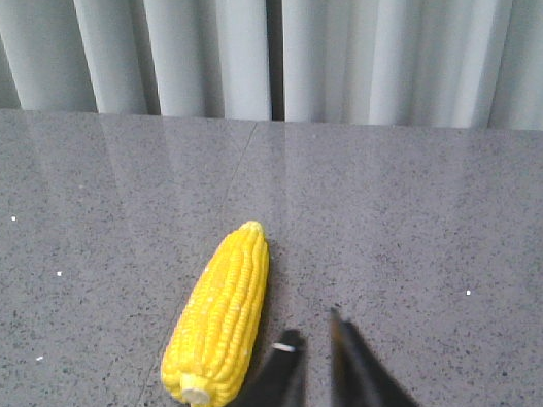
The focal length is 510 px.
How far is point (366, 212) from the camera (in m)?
0.511
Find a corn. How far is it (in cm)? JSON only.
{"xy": [205, 362], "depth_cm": 29.5}
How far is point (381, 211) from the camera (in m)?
0.513
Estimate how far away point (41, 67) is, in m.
0.689
